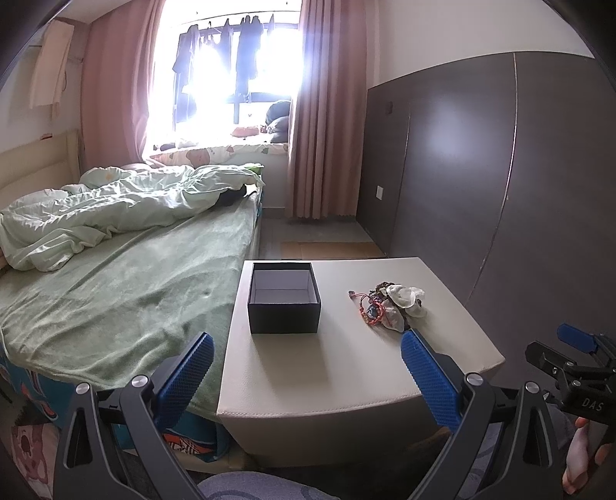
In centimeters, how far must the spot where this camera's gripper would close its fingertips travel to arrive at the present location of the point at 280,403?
17.8

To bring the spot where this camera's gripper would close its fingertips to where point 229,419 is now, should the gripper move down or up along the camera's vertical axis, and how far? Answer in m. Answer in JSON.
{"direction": "down", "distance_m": 0.148}

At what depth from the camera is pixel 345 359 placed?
0.312 meters

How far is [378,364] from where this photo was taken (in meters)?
0.302

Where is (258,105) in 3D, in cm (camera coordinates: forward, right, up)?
(225.7, -56.6, 182.7)

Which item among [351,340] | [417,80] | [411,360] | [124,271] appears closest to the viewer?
[411,360]

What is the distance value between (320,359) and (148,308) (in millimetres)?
324

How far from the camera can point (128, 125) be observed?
4.082 feet

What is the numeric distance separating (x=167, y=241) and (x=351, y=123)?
62.78 inches

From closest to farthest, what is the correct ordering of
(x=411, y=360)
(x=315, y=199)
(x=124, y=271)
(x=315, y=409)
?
(x=411, y=360), (x=315, y=409), (x=124, y=271), (x=315, y=199)

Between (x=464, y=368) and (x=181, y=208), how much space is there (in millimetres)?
891

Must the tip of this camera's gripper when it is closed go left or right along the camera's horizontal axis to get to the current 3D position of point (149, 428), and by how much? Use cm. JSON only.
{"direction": "left", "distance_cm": 4.3}

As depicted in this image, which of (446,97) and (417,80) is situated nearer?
(446,97)

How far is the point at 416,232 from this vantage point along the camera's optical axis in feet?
3.756

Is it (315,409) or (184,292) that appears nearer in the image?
(315,409)

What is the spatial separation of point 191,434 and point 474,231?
100.1cm

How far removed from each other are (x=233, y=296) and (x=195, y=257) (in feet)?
0.610

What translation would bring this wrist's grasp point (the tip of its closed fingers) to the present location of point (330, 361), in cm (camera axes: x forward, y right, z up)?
(17.7, 3.2, -10.1)

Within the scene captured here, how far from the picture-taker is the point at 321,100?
4.697ft

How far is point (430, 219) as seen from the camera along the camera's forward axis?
39.93 inches

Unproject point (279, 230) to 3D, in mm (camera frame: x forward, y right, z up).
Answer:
(1813, -217, 260)

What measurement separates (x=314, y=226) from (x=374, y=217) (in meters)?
0.493

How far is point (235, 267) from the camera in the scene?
0.516m

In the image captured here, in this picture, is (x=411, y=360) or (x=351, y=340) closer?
(x=411, y=360)

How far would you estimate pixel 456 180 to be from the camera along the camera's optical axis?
799 millimetres

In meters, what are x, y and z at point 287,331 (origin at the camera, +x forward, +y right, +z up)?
(0.349, -0.032, -0.103)

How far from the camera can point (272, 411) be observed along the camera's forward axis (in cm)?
23.5
